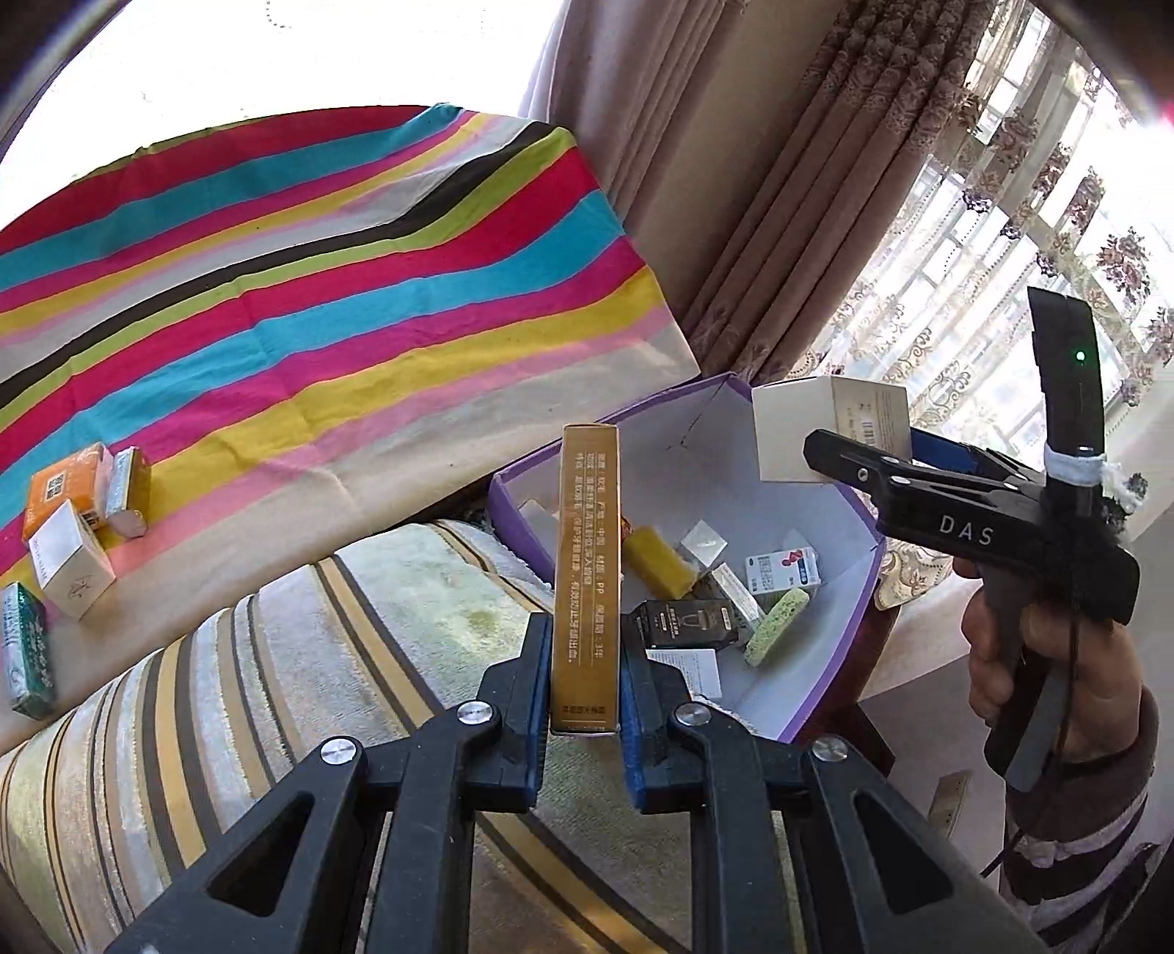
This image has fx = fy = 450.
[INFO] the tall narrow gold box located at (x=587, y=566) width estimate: 0.015 meters
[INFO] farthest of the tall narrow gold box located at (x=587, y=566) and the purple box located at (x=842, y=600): The purple box
